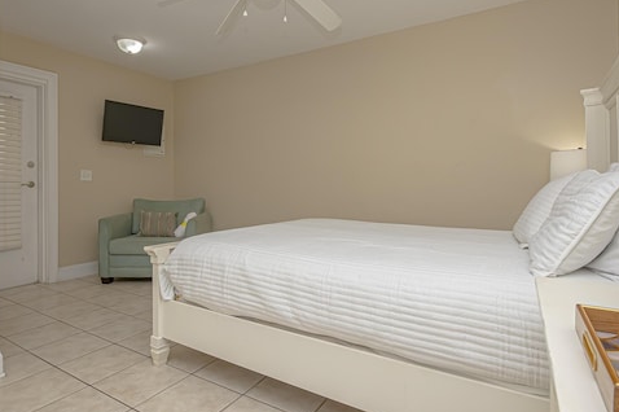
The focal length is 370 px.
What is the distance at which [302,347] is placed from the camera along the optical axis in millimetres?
1562

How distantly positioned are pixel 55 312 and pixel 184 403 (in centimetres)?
182

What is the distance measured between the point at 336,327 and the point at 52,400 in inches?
55.4

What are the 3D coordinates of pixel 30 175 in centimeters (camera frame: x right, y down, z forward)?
(-286, -31, 353)

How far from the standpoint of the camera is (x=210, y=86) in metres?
4.51

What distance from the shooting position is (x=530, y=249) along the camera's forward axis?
4.94 ft

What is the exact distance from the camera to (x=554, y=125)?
2.87 metres

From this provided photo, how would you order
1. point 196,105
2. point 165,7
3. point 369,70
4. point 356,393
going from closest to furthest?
point 356,393 < point 165,7 < point 369,70 < point 196,105

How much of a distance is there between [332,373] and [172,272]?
0.95 metres

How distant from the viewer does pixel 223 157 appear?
4.49 m

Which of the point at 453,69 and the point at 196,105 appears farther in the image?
the point at 196,105

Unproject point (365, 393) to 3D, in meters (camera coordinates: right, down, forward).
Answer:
(0.20, 0.69, 1.44)

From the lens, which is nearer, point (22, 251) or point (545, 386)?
point (545, 386)

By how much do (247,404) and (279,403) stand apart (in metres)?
0.15

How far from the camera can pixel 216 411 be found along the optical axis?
1682 mm

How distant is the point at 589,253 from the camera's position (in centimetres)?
125

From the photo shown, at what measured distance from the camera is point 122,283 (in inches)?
149

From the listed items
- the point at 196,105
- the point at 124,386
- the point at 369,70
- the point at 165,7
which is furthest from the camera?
the point at 196,105

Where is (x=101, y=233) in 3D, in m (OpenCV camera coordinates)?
(-2.14, 0.28, 3.65)

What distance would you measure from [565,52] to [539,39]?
0.66 feet

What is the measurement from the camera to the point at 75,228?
385cm

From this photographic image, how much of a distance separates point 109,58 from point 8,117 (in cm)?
120

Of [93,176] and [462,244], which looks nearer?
[462,244]
